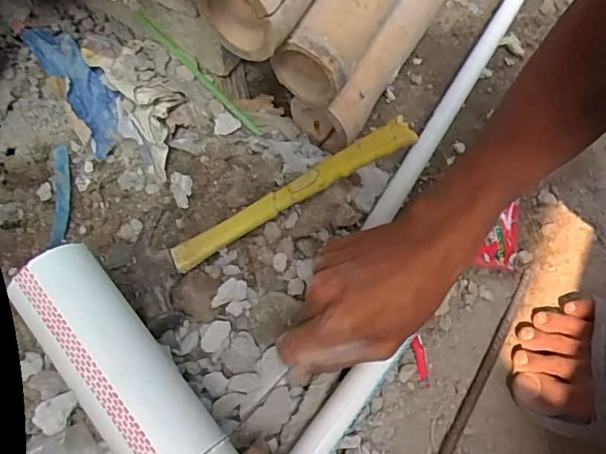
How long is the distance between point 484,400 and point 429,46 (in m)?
0.402

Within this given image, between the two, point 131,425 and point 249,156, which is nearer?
point 131,425

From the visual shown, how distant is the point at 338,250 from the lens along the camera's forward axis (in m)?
0.349

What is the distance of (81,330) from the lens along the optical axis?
1.060ft

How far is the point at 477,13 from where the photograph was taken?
64.5 centimetres

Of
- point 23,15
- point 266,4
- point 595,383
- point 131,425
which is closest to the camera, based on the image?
point 131,425

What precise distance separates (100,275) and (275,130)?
9.59 inches

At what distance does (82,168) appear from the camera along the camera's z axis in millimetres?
510

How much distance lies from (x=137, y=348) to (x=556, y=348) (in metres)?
0.339

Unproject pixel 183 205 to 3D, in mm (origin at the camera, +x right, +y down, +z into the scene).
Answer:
(-114, -21, 486)

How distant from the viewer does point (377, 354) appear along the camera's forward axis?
33.2 centimetres

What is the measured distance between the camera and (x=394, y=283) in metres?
0.318

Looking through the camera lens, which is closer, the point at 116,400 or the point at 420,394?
the point at 116,400

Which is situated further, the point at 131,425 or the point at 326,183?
the point at 326,183

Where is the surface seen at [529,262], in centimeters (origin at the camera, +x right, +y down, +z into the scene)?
(21.8, 3.4, 48.7)

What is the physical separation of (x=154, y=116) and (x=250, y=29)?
13.7 cm

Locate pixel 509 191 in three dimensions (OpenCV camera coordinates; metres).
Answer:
(0.133, -0.023, 0.329)

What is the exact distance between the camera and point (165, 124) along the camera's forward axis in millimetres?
494

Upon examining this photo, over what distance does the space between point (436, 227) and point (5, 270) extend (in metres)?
0.417

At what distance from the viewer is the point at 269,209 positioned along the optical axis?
43.8cm

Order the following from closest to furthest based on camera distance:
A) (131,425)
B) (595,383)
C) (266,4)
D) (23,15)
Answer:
(131,425) < (266,4) < (595,383) < (23,15)

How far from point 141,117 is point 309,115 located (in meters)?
0.165

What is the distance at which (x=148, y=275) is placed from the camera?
446 millimetres
